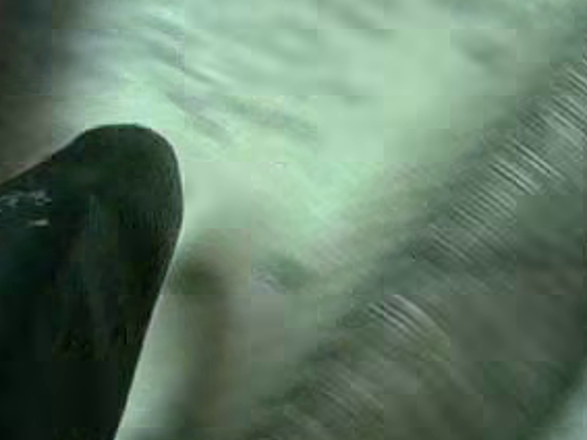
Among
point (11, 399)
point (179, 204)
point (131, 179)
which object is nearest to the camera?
point (11, 399)

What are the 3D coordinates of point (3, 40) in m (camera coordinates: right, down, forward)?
(-0.048, -0.030, 0.146)

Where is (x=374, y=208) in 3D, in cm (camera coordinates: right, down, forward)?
(1.2, -0.2, 12.4)

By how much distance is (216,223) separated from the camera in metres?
0.128

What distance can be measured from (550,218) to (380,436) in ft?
0.137

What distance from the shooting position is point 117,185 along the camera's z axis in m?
0.087

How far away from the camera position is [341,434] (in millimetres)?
123

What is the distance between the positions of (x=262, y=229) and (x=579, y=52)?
58 millimetres

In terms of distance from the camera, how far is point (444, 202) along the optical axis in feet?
0.407

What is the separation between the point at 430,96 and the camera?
0.130m

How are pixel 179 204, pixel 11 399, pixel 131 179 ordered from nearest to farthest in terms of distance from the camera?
pixel 11 399
pixel 131 179
pixel 179 204

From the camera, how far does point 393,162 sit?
0.415 feet

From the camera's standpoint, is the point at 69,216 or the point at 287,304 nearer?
the point at 69,216

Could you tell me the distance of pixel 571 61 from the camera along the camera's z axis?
13.0 centimetres

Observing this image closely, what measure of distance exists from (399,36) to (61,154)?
0.063 meters

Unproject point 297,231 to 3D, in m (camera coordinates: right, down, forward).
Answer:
(0.001, 0.002, 0.125)

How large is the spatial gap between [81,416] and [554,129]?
0.083 meters

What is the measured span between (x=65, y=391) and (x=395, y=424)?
6.4 cm

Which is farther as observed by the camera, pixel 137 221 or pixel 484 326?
pixel 484 326

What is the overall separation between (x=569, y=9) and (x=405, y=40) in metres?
0.028

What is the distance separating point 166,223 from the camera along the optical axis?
0.110 meters

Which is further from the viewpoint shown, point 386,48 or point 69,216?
point 386,48

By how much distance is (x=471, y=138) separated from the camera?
0.416ft
